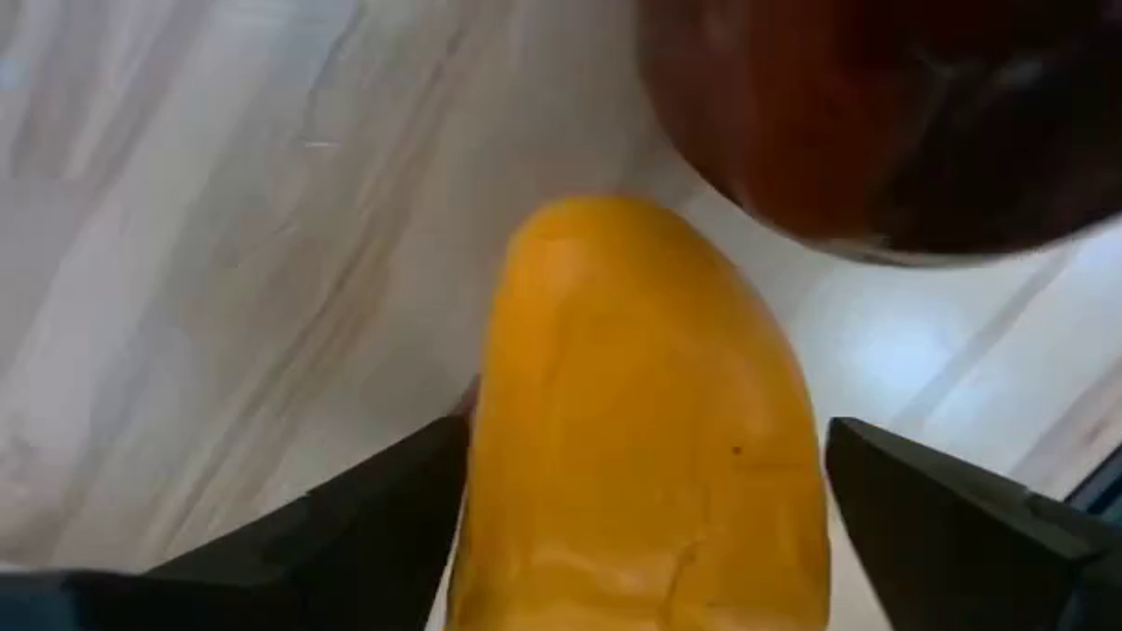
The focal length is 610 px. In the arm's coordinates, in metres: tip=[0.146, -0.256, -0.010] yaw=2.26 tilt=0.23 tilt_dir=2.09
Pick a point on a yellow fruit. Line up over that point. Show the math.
Yellow fruit: pixel (642, 559)
Going straight down, the gripper lands at: (654, 446)
Gap right in the image ≈ -0.012 m
Gap up in the image ≈ 0.002 m
Image right, in the arm's axes = (cos(yaw), sin(yaw)) = (cos(2.26), sin(2.26)) = (-0.636, 0.772)
Image up, in the arm's axes = (-sin(yaw), cos(yaw)) = (-0.772, -0.636)
Move = gap right × image right + gap up × image up = -0.012 × (-0.636, 0.772) + 0.002 × (-0.772, -0.636) = (0.006, -0.011) m
Goal = tip + move = (0.146, -0.256) + (0.006, -0.011) = (0.152, -0.267) m
Length of the move = √(0.006² + (-0.011)²) = 0.013 m
Lined up already (within 0.02 m)? 0.013 < 0.02, so yes
